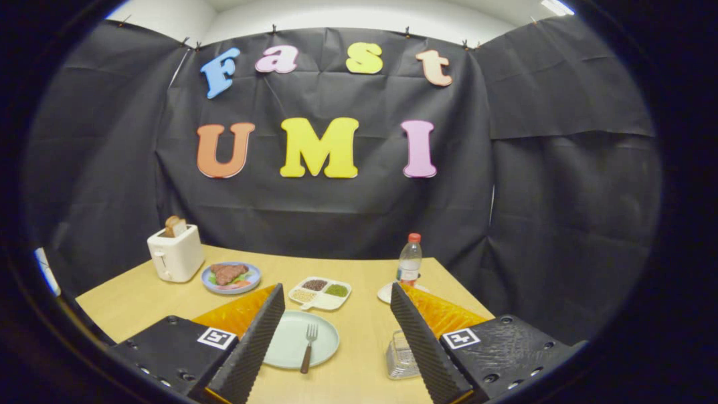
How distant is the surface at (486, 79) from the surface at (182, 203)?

182.2 centimeters

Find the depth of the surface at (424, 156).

98.8 centimeters

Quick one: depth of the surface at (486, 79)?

84.6 centimeters

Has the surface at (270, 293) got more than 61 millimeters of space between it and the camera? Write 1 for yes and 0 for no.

1

